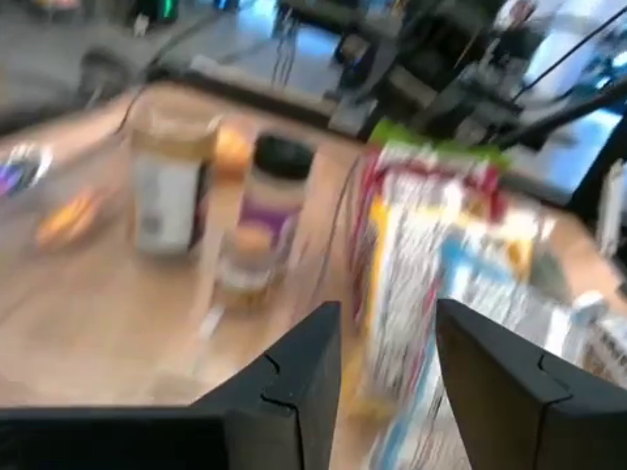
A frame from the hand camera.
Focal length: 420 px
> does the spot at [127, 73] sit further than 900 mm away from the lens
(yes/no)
No
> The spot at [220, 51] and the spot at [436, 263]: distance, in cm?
406.3 cm
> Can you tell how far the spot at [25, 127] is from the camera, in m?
Looks like 0.454 m.
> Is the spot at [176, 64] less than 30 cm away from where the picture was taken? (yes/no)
No
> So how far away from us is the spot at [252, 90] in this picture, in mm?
That's 710 mm.
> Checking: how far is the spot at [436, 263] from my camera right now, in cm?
The spot at [436, 263] sits about 25.0 cm away.
